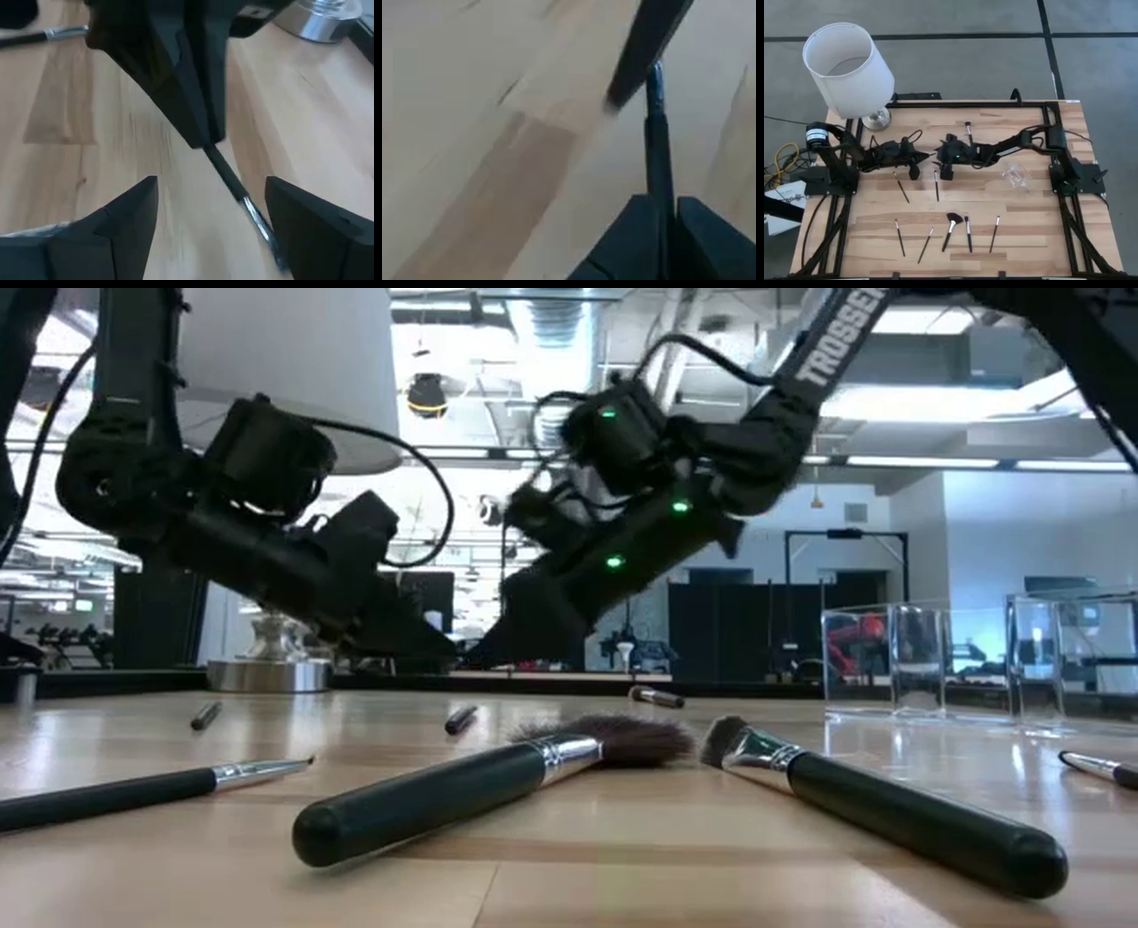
Query: is the spot at (633, 177) nearer to camera compared to the spot at (633, 237)
True or false?
Result: false
Query: Work out how far the spot at (447, 104) is from the camera's viewpoint. Measure in centimetres. No need to be exact. Reply in plain English.
Result: The spot at (447, 104) has a depth from the camera of 20 cm.
Query: Of the two, the spot at (459, 21) and the spot at (672, 216), which one is farther back? Reply in plain English.
Result: When the spot at (459, 21) and the spot at (672, 216) are compared by camera distance, the farther is the spot at (459, 21).
Query: Need depth of the spot at (597, 276) from the camera. Measure in centimetres. No need to be exact. Reply in plain English.
Result: The picture puts the spot at (597, 276) at a depth of 7 cm.
Query: Let me know the depth of the spot at (692, 194). Measure in centimetres. No need to be exact. Reply in plain English.
Result: In this image, the depth of the spot at (692, 194) is roughly 17 cm.
Query: I'd like to know the distance between the spot at (633, 177) and the spot at (597, 276). Measure in centimetres. No need to be exact. Reply in plain English.
Result: Measured in 3D, the distance from the spot at (633, 177) to the spot at (597, 276) is 11 cm.
